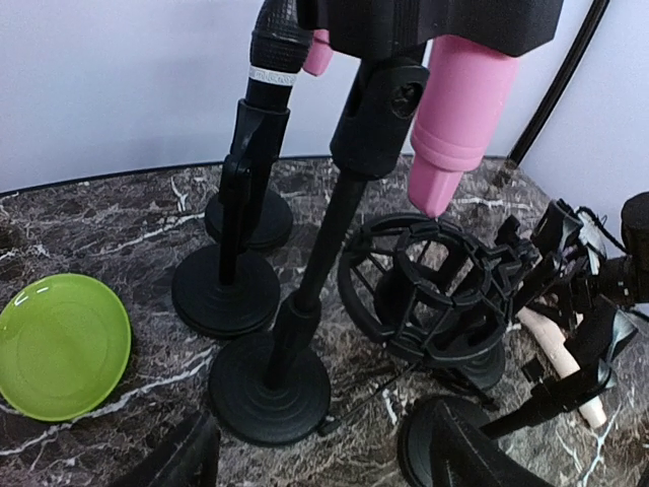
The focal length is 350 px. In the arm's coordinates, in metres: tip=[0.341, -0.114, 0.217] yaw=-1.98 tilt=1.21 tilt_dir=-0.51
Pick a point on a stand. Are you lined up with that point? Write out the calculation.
Stand: at (269, 380)
Where the gripper would land if lowered straight down: (257, 483)
Gap right in the picture ≈ 0.001 m
Gap up in the picture ≈ 0.081 m
Picture right, in the arm's axes = (cos(yaw), sin(yaw)) = (cos(-1.98), sin(-1.98)) = (-0.398, -0.917)
Picture up, in the arm's axes = (-sin(yaw), cos(yaw)) = (0.917, -0.398)
Move = gap right × picture right + gap up × picture up = 0.001 × (-0.398, -0.917) + 0.081 × (0.917, -0.398) = (0.074, -0.033) m
New position = tip + move = (0.341, -0.114) + (0.074, -0.033) = (0.415, -0.147) m
Distance to move = √(0.074² + (-0.033)²) = 0.081 m
Lined up (within 0.02 m)? 0.081 ≥ 0.02, so no
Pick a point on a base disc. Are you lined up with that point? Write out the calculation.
Base disc: at (265, 416)
Where the gripper would land if lowered straight down: (257, 483)
Gap right in the picture ≈ 0.002 m
Gap up in the picture ≈ 0.056 m
Picture right, in the arm's axes = (cos(yaw), sin(yaw)) = (cos(-1.98), sin(-1.98)) = (-0.398, -0.917)
Picture up, in the arm's axes = (-sin(yaw), cos(yaw)) = (0.917, -0.398)
Move = gap right × picture right + gap up × picture up = 0.002 × (-0.398, -0.917) + 0.056 × (0.917, -0.398) = (0.051, -0.024) m
New position = tip + move = (0.341, -0.114) + (0.051, -0.024) = (0.392, -0.138) m
Distance to move = √(0.051² + (-0.024)²) = 0.056 m
Lined up (within 0.02 m)? 0.056 ≥ 0.02, so no
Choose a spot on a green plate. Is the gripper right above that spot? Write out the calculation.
Green plate: at (64, 327)
Where the gripper would land if lowered straight down: (257, 483)
Gap right in the picture ≈ -0.199 m
Gap up in the picture ≈ 0.104 m
Picture right, in the arm's axes = (cos(yaw), sin(yaw)) = (cos(-1.98), sin(-1.98)) = (-0.398, -0.917)
Picture up, in the arm's axes = (-sin(yaw), cos(yaw)) = (0.917, -0.398)
Move = gap right × picture right + gap up × picture up = -0.199 × (-0.398, -0.917) + 0.104 × (0.917, -0.398) = (0.175, 0.141) m
New position = tip + move = (0.341, -0.114) + (0.175, 0.141) = (0.516, 0.027) m
Distance to move = √(0.175² + 0.141²) = 0.225 m
Lined up (within 0.02 m)? 0.225 ≥ 0.02, so no
